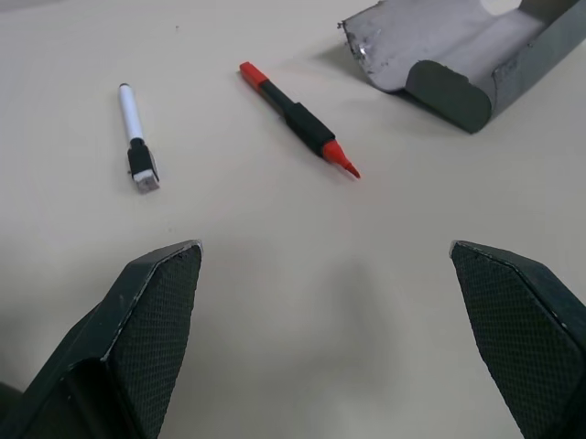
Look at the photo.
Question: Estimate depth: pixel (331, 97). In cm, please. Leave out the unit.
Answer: 24.2

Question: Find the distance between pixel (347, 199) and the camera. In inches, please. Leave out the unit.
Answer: 7.4

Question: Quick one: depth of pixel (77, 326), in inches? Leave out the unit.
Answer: 2.6

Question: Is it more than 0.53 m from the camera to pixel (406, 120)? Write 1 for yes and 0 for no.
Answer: 0

